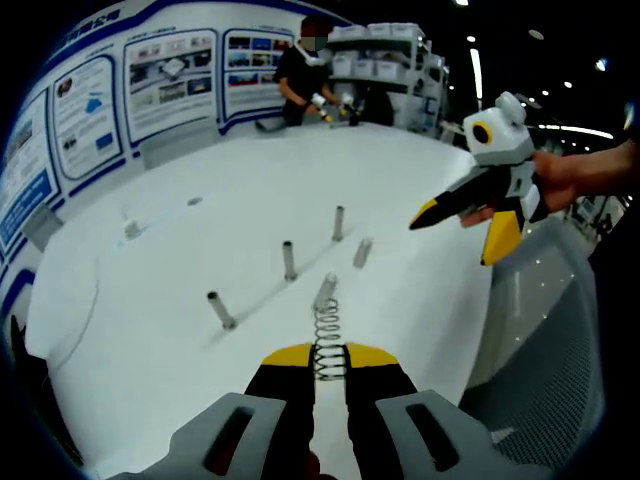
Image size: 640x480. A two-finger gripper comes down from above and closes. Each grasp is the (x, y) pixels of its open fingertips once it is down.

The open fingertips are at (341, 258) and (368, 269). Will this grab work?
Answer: No

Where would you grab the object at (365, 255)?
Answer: [[350, 250], [375, 258]]

